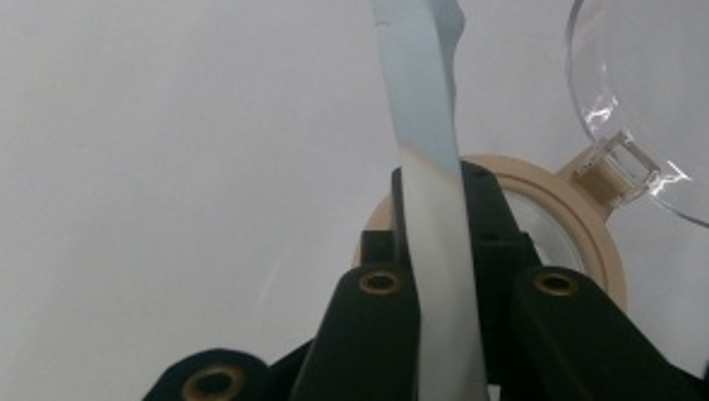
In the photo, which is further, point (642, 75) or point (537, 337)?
point (642, 75)

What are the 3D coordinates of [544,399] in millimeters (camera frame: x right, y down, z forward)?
(24, 25, 63)

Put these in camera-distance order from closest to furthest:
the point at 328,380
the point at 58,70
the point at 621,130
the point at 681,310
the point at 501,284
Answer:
1. the point at 328,380
2. the point at 501,284
3. the point at 621,130
4. the point at 681,310
5. the point at 58,70

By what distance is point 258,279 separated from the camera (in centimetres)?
23.8

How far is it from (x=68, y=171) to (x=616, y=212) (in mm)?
259

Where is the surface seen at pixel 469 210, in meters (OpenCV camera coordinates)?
(0.022, 0.002, 0.096)

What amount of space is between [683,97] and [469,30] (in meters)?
0.119

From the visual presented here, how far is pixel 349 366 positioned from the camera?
0.205 ft

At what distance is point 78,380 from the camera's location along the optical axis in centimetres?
22.7

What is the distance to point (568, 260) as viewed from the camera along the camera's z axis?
15.9 cm

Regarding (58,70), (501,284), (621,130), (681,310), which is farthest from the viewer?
(58,70)

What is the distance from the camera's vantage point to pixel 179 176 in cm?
25.0

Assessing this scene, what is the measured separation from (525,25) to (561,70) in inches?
1.23

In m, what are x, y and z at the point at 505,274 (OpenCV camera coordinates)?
(0.026, 0.013, 0.085)

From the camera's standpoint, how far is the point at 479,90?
0.861ft

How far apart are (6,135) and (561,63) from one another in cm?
27.1

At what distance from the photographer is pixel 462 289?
0.273 ft

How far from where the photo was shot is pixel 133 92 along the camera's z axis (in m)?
0.260

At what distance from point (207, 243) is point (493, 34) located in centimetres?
17.7

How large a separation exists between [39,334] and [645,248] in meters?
0.277

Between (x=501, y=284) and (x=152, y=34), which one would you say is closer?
(x=501, y=284)

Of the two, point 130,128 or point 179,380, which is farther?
point 130,128

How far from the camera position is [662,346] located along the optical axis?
0.230m
